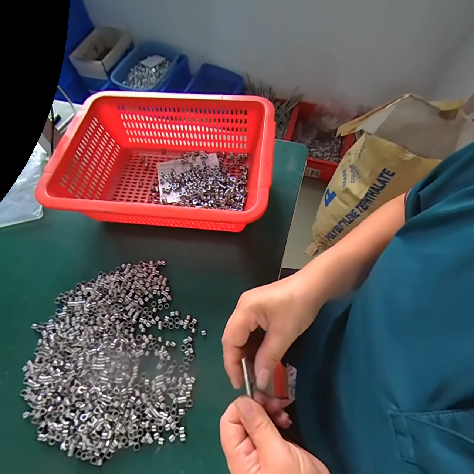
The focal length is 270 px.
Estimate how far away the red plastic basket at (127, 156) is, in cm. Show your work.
Endpoints: (49, 160), (272, 178)
Physical size ~ 35.1 cm
Size in the image = sqrt((272 - 49)**2 + (178 - 160)**2) = 224 px
Depth = focal length * physical size / size in the image = 270 * 35.1 / 224 = 42.3 cm
